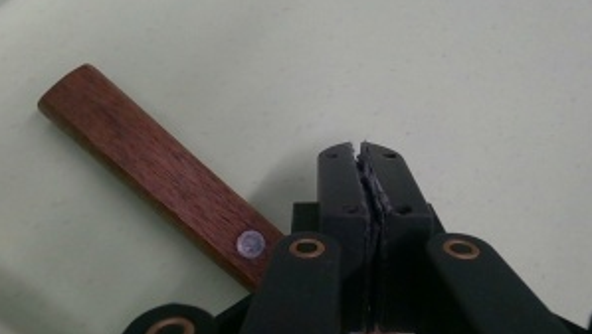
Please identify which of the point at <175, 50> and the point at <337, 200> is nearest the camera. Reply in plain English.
I'd say the point at <337, 200>.
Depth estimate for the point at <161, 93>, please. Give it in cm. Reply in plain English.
The depth is 12.0 centimeters.
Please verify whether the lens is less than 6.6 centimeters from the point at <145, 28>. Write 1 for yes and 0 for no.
0
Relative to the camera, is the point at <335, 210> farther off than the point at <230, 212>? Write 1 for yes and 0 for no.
0
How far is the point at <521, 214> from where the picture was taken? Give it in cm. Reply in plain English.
I'd say 12.4 centimeters.
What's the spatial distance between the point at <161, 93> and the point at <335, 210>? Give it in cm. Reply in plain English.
Looks like 6.7 centimeters.
